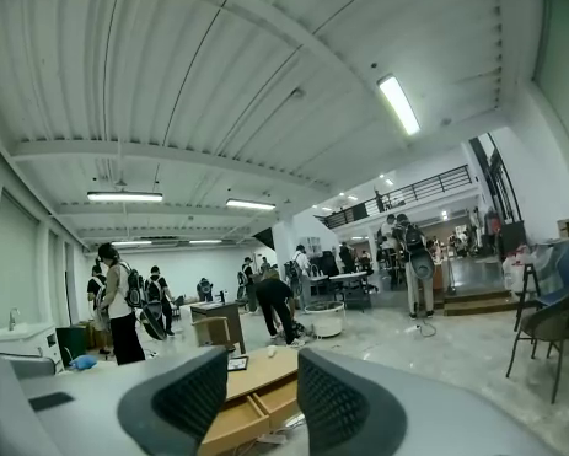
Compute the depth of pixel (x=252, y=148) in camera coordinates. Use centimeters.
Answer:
264.5 cm
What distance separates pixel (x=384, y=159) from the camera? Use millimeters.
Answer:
3531 mm
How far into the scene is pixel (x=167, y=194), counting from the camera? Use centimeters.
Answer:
323.0 cm
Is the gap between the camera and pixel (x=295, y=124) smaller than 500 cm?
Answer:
yes
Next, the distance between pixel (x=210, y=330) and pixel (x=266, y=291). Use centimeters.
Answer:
93.0 cm
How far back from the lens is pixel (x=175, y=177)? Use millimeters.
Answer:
2794 mm
